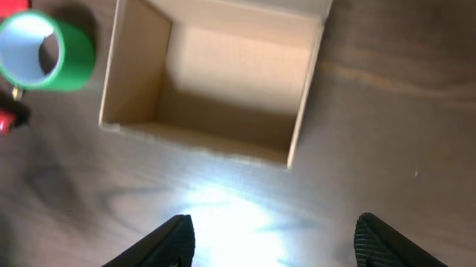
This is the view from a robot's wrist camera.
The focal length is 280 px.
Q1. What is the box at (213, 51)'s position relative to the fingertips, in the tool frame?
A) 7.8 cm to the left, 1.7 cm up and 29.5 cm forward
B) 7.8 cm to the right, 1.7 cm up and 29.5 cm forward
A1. A

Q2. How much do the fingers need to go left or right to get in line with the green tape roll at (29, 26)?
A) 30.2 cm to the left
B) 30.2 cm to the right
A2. A

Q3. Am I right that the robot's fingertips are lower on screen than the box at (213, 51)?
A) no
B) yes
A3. B

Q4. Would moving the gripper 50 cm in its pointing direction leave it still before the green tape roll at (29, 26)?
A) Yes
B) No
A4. B

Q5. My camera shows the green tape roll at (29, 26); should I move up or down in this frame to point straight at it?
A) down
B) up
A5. B

